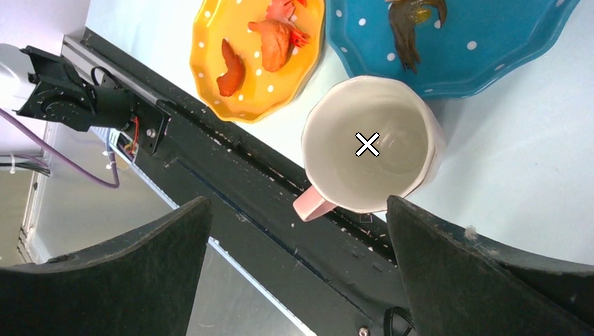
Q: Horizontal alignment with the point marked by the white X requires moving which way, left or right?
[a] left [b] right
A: b
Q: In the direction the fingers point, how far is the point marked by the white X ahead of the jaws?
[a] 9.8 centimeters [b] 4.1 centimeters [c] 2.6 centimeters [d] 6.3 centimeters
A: a
